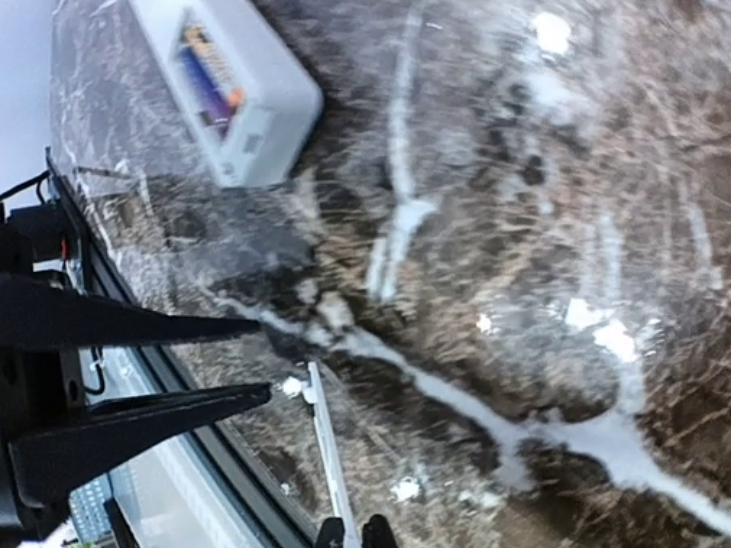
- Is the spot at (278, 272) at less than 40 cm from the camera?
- yes
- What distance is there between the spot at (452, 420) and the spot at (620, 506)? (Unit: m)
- 0.045 m
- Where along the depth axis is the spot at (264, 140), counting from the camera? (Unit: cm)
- 12.5 cm
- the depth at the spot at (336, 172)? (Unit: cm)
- 12.9 cm
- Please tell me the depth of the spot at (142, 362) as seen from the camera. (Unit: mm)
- 317 mm
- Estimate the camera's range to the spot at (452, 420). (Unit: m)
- 0.114 m
